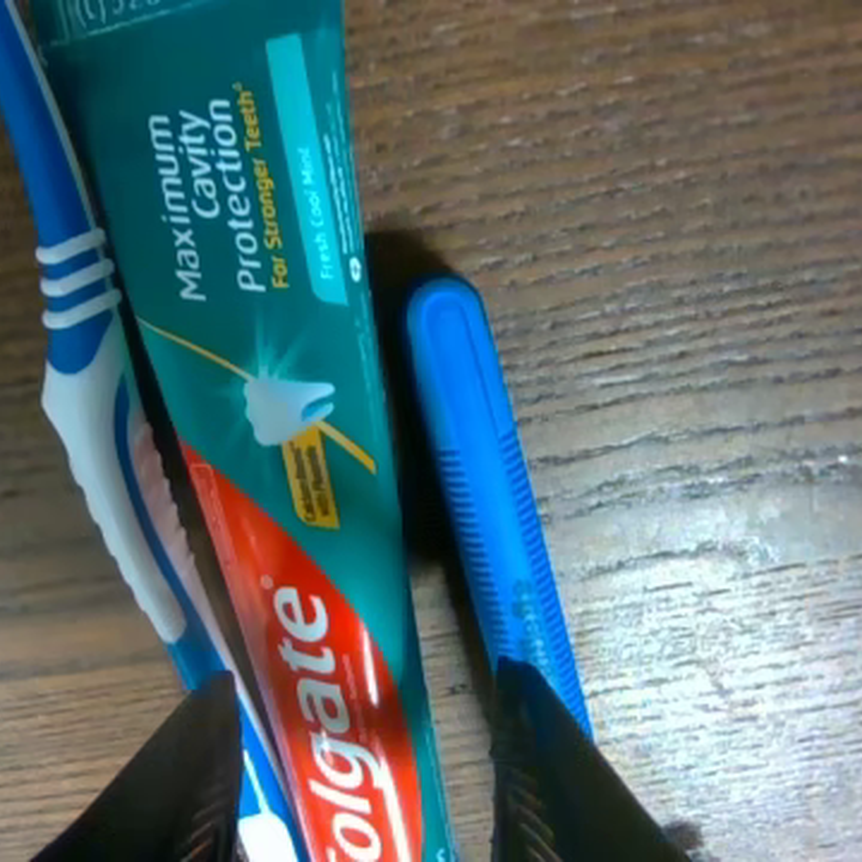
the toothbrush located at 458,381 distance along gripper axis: 1.4 cm.
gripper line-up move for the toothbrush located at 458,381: 1.4 cm to the right, 3.8 cm up.
